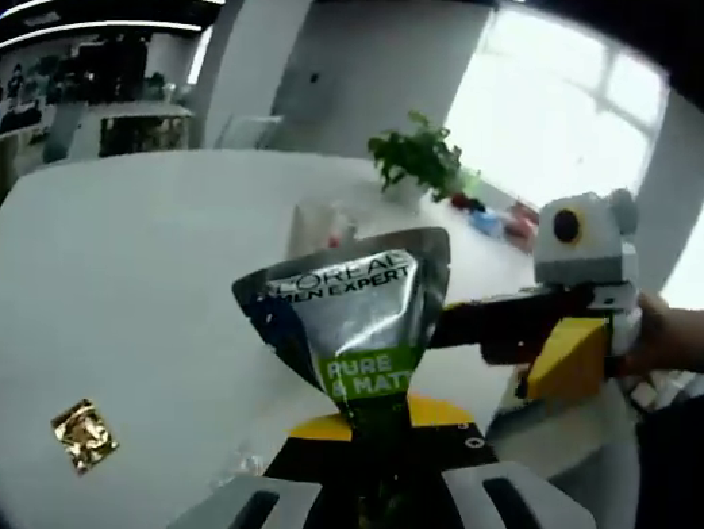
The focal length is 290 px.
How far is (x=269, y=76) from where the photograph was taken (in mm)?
2412

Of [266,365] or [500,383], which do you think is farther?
[500,383]

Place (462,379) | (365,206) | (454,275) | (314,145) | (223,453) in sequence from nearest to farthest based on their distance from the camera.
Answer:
1. (223,453)
2. (462,379)
3. (454,275)
4. (365,206)
5. (314,145)

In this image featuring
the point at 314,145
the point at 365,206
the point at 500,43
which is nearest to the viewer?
the point at 365,206

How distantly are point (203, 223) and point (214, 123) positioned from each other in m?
2.453

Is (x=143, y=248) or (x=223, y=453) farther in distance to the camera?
(x=143, y=248)

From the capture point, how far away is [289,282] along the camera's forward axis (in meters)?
0.092

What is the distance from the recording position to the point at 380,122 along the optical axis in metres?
2.656

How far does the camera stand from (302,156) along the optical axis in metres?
1.259

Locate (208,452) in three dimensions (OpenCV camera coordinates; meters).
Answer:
(-0.134, 0.168, 0.195)

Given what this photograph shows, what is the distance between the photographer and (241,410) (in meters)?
0.248

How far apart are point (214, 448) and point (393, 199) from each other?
996mm

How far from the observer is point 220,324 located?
335 millimetres

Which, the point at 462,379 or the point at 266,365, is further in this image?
the point at 462,379

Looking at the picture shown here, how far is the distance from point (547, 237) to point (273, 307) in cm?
18.3

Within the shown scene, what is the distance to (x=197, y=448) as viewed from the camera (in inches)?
7.63

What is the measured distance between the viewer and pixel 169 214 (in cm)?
50.6

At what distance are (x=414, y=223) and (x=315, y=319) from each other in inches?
33.69

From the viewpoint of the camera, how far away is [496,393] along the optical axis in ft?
1.190

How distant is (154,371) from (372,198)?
0.885m

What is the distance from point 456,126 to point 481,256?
188.7 cm

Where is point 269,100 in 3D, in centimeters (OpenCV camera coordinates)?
(-90.7, -173.8, 262.3)

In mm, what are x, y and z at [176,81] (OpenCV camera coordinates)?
(-2903, -2922, 3282)
